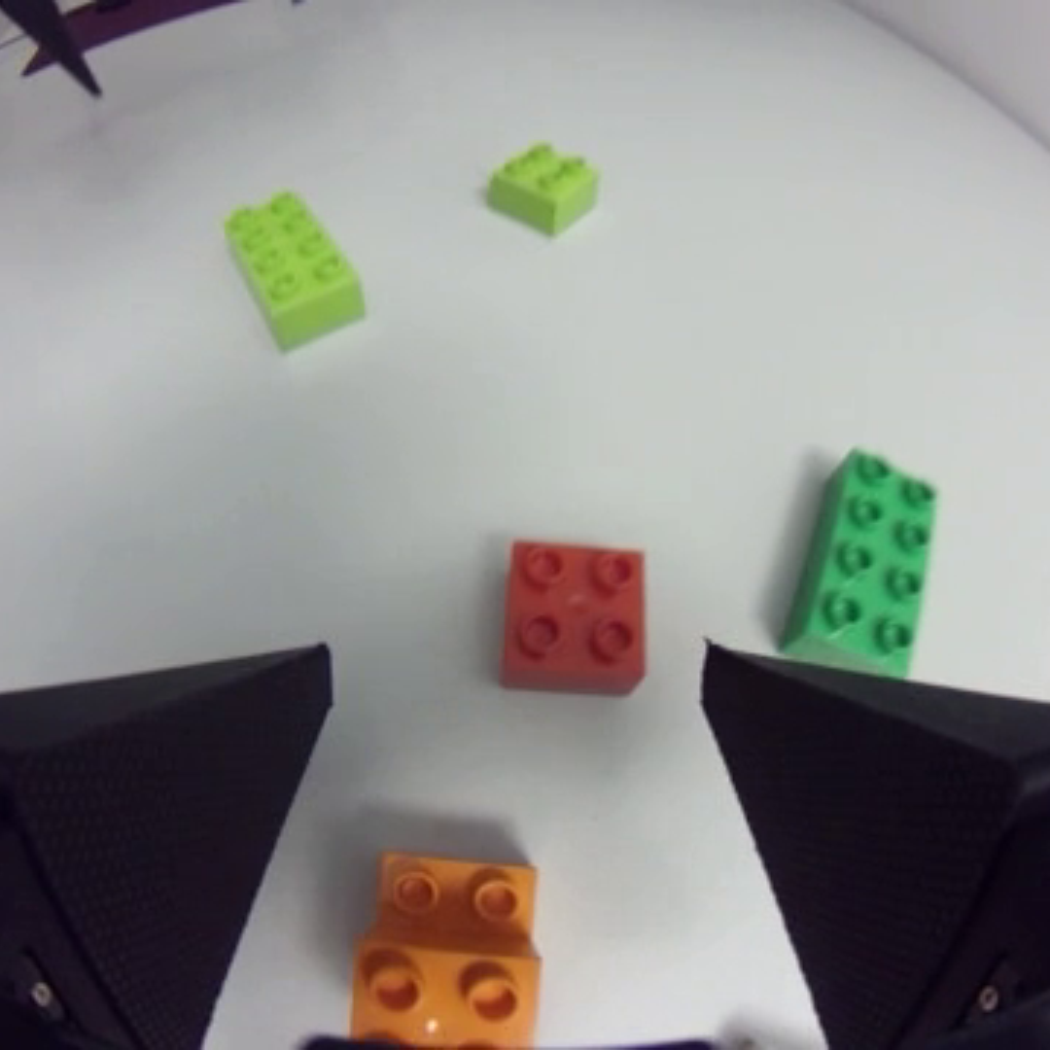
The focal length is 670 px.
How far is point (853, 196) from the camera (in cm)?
29.1
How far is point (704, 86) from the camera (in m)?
0.34
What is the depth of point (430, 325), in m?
0.22
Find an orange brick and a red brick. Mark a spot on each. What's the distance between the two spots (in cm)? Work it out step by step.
Orange brick: pixel (450, 940), depth ≈ 9.8 cm
Red brick: pixel (576, 611), depth ≈ 14.7 cm
Gap across the image ≈ 5.9 cm
Depth gap = 14.7 - 9.8 = 4.9 cm
Distance = √(gap across the image² + depth gap²) = √(5.9² + 4.9²) = 7.7 cm
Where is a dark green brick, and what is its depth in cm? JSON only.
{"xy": [867, 546], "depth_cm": 15.7}
